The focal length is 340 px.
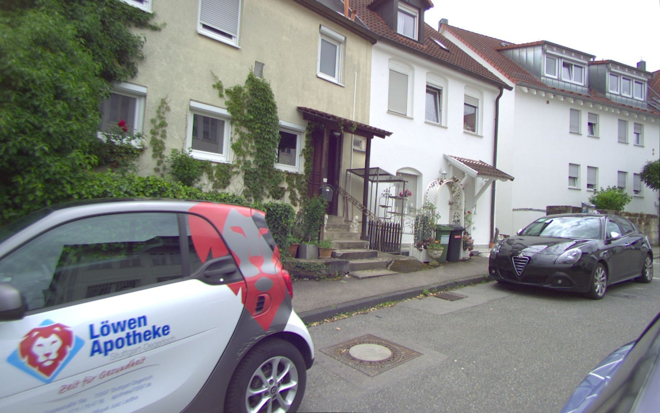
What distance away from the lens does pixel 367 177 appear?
957 centimetres

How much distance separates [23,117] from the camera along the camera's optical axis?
12.3ft

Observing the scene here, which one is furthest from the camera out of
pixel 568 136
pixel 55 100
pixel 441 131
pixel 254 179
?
pixel 568 136

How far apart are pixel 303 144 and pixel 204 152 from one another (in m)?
2.44

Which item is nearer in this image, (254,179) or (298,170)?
(254,179)

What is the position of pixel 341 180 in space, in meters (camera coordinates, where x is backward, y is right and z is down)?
(-9.05, 0.43, -0.56)

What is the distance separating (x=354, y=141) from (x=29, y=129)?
7.08 meters

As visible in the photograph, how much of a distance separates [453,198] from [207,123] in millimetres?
7192

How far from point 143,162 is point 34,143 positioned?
7.75 ft

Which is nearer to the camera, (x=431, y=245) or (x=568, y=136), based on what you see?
(x=431, y=245)

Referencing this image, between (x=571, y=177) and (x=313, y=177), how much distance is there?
49.5ft

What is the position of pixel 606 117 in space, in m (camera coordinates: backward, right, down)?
(-17.96, 14.80, -4.30)

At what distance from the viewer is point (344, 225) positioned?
27.1 ft

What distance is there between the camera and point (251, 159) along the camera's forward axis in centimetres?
740

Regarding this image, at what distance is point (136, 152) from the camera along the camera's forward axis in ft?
18.3

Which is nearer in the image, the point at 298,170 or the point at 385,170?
the point at 298,170

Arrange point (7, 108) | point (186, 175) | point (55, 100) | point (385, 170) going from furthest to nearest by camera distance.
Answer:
point (385, 170), point (186, 175), point (55, 100), point (7, 108)

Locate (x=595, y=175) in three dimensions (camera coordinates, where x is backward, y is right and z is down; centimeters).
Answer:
(-1773, 1400, -137)

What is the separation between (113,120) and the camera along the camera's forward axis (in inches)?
205

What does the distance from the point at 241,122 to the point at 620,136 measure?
20719 mm

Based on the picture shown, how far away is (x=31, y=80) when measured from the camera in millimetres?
3901

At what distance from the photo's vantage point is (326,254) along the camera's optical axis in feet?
23.0

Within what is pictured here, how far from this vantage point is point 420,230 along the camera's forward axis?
27.8ft
